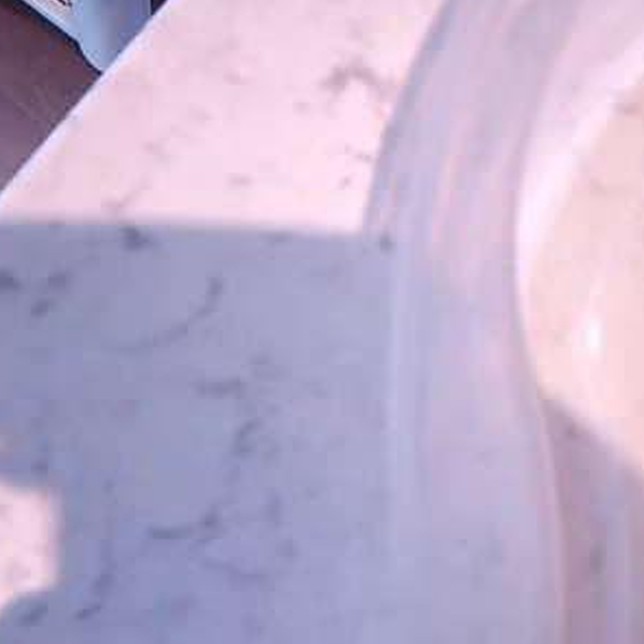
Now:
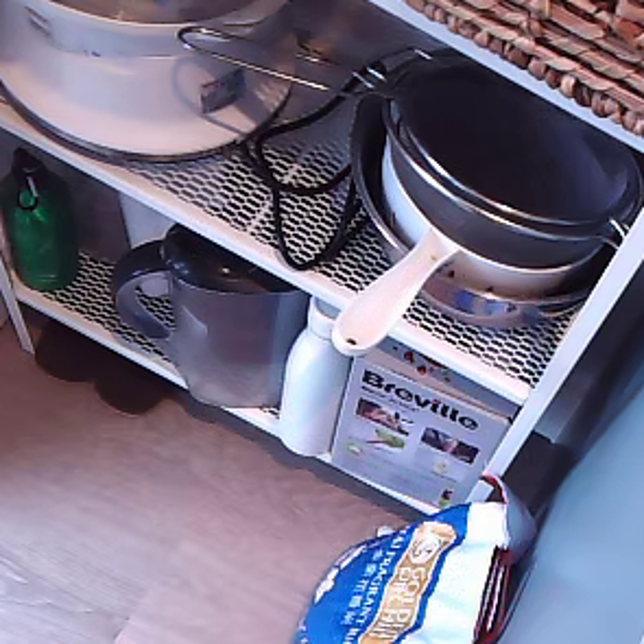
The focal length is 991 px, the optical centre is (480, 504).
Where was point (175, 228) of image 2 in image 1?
out of view
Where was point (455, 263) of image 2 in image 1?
out of view
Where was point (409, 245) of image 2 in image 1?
out of view
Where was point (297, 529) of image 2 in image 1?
hidden
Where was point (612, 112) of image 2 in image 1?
out of view
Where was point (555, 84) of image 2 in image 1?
out of view
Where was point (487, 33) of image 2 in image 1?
out of view
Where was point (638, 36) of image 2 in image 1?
out of view
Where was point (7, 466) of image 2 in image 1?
out of view
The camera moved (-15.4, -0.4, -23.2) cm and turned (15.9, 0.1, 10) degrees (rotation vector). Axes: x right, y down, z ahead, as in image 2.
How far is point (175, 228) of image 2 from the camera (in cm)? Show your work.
In image 1: out of view, so can't triangulate
Depth by eye ≈ 96.6 cm
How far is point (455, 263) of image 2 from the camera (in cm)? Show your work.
In image 1: out of view, so can't triangulate
Depth by eye ≈ 78.8 cm
